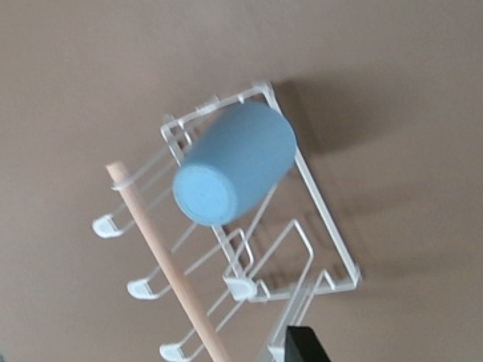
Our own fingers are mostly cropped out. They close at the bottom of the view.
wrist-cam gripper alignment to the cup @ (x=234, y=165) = right: 6 centimetres; up: 4 centimetres
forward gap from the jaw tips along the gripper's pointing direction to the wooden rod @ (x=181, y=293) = 24 centimetres
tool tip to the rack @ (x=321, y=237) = 41 centimetres
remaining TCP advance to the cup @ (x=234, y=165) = 21 centimetres
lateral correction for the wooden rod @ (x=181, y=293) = right
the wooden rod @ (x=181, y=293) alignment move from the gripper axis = right: 2 centimetres; down: 7 centimetres
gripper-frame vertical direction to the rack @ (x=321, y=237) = down
